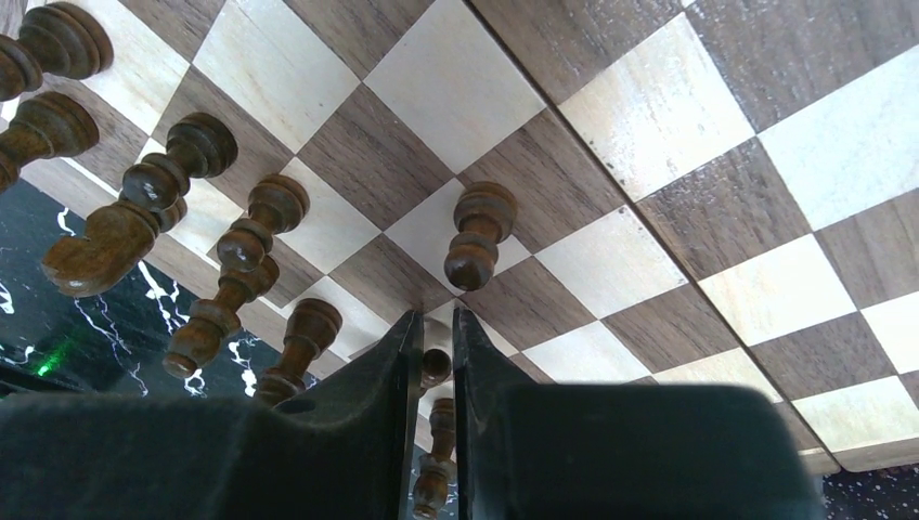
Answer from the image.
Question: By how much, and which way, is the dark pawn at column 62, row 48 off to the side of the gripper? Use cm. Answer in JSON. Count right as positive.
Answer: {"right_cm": -7.9}

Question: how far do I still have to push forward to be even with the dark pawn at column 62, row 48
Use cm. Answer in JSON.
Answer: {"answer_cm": 2.1}

